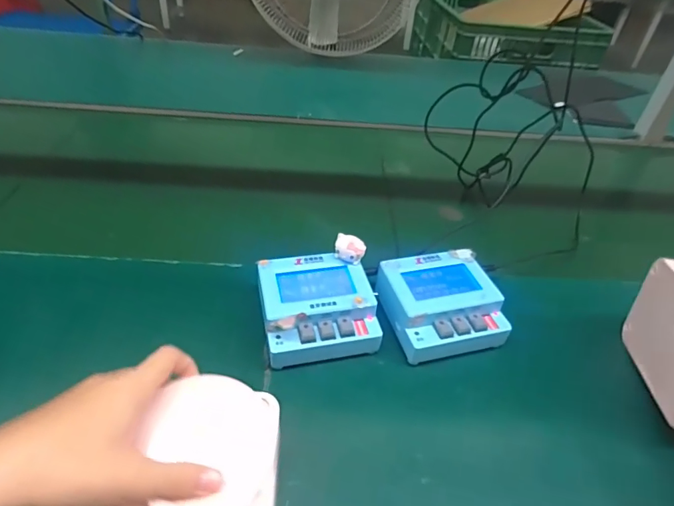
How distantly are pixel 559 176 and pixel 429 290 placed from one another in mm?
311

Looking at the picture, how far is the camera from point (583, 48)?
1.319 metres

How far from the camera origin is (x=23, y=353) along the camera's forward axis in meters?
0.461

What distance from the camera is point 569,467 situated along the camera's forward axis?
1.151ft

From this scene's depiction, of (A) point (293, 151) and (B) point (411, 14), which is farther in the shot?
(B) point (411, 14)

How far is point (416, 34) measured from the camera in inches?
68.41

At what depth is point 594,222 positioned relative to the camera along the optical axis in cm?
93.1

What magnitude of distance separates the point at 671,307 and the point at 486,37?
1106mm

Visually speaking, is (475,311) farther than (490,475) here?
Yes

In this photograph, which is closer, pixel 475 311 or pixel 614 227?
pixel 475 311

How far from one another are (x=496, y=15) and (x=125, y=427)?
1725mm

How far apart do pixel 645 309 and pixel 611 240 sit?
1.805 feet

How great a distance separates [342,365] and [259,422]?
116 mm

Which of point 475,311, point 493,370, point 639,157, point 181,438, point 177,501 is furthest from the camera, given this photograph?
point 639,157

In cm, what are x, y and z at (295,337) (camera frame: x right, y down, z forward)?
(-3.6, 7.4, 38.5)

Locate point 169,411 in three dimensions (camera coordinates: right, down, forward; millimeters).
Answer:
(-116, 110, 304)

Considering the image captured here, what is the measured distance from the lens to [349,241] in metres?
0.424

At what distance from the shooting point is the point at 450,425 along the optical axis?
1.214ft

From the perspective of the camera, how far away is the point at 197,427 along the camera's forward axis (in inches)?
11.78

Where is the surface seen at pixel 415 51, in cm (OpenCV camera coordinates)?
(30.3, -77.7, 170.1)

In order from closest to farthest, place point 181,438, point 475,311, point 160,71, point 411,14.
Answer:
1. point 181,438
2. point 475,311
3. point 160,71
4. point 411,14

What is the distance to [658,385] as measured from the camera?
38.0 cm

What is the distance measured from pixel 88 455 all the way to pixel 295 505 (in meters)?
0.146
